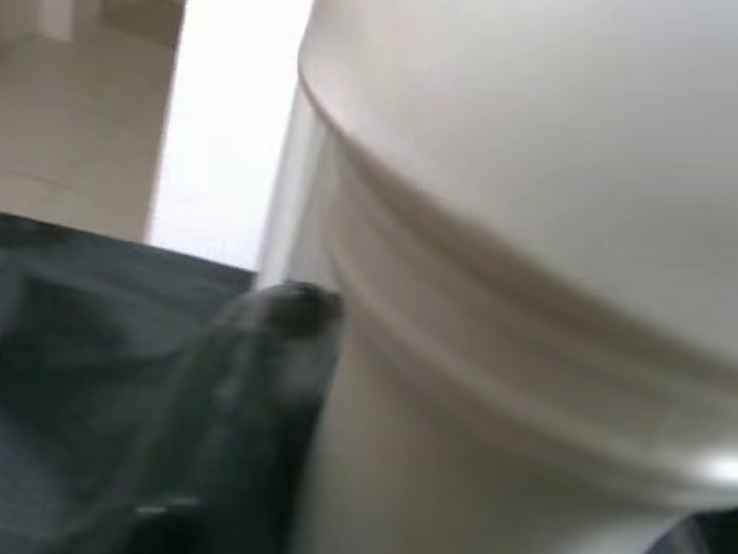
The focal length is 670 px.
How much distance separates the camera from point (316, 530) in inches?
2.71

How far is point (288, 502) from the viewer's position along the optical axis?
6.7 centimetres

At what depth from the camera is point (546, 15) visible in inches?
1.98

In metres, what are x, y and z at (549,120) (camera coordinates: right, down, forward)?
(0.014, -0.012, 0.051)

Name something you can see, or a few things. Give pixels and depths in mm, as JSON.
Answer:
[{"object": "thick white leg", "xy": [554, 201], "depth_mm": 51}]

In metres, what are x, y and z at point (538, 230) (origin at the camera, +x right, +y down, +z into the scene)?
(0.014, -0.004, 0.052)

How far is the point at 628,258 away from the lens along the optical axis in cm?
5.1

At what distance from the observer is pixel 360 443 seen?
6.1 centimetres

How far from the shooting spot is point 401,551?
0.06 meters

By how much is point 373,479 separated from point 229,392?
1.6 cm

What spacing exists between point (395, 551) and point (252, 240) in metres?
0.64

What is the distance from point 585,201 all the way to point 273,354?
3.6cm

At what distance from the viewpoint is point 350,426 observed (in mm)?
62

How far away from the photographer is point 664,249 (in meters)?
0.05

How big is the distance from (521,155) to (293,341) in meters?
0.03
